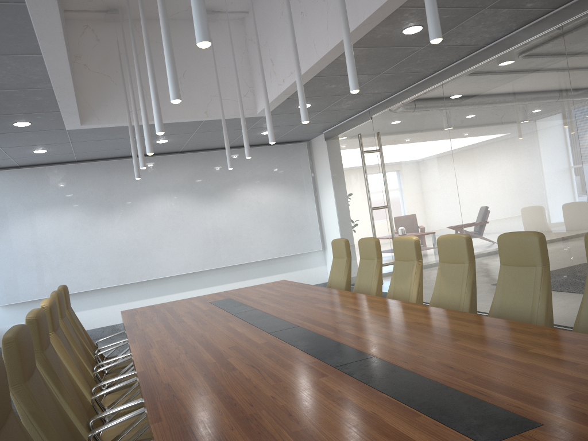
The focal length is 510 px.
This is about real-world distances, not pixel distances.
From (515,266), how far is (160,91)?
5644 mm

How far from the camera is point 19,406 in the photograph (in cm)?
248

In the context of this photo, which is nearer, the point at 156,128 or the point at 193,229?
the point at 156,128

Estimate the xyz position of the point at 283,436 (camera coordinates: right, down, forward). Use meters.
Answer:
(-0.04, 0.87, 2.05)

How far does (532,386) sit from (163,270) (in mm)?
8958

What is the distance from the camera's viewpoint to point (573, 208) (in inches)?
214

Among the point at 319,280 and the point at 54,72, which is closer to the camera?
the point at 54,72

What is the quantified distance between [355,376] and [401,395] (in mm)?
389

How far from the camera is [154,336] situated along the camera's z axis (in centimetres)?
457

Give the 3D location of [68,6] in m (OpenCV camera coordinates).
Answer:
(-2.99, -2.84, 6.75)

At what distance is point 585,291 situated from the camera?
11.0 ft

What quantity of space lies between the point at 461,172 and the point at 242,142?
5078 mm

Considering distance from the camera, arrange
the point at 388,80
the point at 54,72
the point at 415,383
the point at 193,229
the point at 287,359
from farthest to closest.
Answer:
the point at 193,229 > the point at 388,80 > the point at 54,72 > the point at 287,359 > the point at 415,383

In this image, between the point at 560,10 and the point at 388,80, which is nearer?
the point at 560,10

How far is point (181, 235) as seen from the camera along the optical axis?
34.5ft

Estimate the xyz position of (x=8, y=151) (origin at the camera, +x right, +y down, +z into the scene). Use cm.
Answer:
(-459, -110, 820)

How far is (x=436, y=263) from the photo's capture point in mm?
7853

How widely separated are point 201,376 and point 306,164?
8.81 meters

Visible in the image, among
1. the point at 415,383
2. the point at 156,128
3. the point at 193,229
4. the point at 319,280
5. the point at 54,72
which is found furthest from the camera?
the point at 319,280

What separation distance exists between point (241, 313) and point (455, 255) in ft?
7.04

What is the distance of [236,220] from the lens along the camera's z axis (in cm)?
1093

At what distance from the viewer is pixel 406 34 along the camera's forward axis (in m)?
5.29

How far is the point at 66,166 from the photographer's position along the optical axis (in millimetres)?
9811
